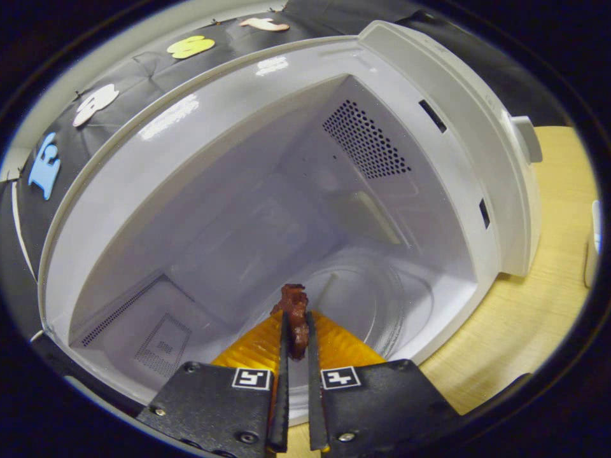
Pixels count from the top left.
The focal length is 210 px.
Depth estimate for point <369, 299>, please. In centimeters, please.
18.5 centimeters
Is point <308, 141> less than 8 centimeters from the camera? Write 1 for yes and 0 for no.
0
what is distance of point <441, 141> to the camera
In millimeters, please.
80 millimeters
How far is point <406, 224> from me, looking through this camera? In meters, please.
0.143 meters
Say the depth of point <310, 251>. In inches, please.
12.7 inches
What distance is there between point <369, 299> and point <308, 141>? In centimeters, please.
17.4 centimeters
